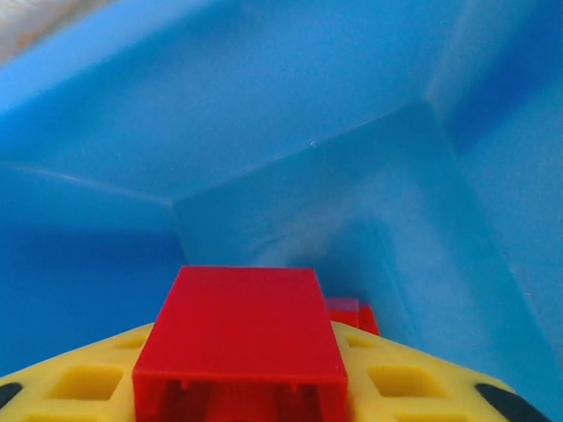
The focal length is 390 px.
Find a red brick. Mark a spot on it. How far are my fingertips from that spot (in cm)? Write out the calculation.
Where the fingertips would meet: at (247, 340), depth ≈ 9.3 cm
Red brick: at (242, 342), depth ≈ 6.8 cm
Forward = object depth − fingertip depth = 6.8 − 9.3 = -2.5 cm
Right of the fingertips ≈ -0.1 cm
Down from the fingertips ≈ -0.9 cm
Total distance = √(forward² + right² + down²) = √((-2.5)² + (-0.1)² + (-0.9)²) = 2.7 cm
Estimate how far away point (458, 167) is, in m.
0.156
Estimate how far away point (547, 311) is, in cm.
13.8
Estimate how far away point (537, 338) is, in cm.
14.2
